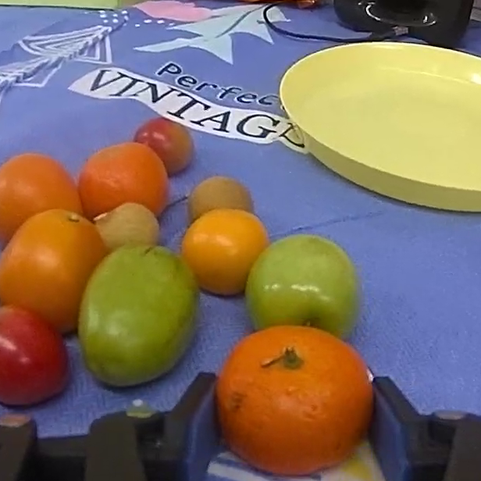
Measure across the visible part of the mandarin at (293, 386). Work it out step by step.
Physical span ≈ 3.6 cm
Opposite edges: (290, 324), (298, 476)
Apparent span = √((298 − 290)² + (476 − 324)²) = 152 px
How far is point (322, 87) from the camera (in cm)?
36.1
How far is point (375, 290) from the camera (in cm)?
22.6
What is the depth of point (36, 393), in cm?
15.7
